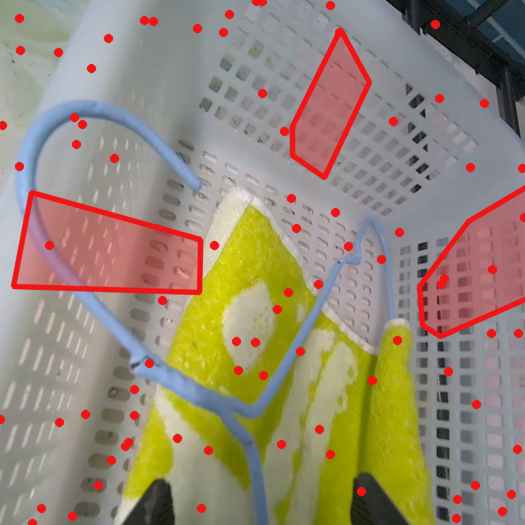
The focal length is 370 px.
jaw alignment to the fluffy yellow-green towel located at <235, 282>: 0.010 m to the left / 0.007 m up
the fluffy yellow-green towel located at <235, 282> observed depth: 0.181 m
